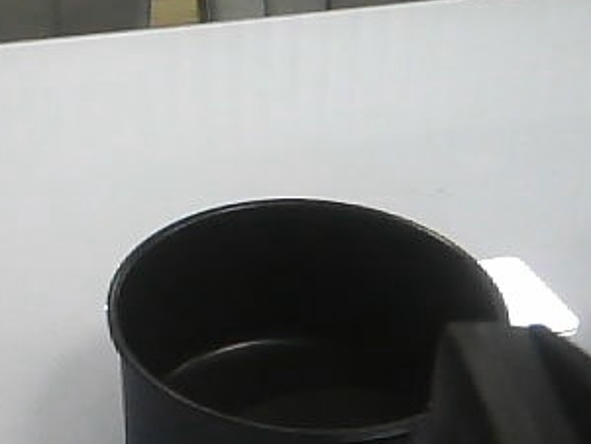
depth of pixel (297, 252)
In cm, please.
49.6 centimeters
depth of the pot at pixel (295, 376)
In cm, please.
50.1 centimeters
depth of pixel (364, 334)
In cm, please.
50.5 centimeters
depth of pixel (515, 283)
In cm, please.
59.0 centimeters
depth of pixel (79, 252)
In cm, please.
60.4 centimeters
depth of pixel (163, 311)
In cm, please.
47.3 centimeters
